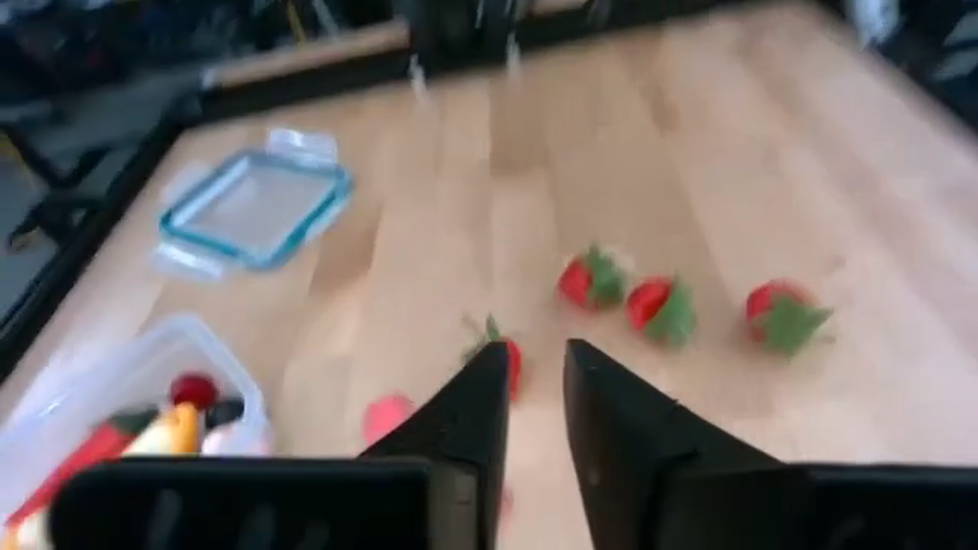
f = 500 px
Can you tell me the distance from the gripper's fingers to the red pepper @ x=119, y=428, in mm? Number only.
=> 290
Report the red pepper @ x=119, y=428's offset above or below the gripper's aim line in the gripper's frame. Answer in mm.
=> 121 down
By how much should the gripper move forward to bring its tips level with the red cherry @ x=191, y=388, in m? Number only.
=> 0.159
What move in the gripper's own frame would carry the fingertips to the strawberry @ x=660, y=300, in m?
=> 0.079 to the right, then 0.045 down, then 0.149 forward
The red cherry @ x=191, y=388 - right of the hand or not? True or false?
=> false
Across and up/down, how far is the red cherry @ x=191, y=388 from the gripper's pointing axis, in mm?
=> 193 to the left, then 107 down
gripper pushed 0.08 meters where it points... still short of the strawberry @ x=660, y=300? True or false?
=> true
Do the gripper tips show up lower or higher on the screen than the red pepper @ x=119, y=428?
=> higher
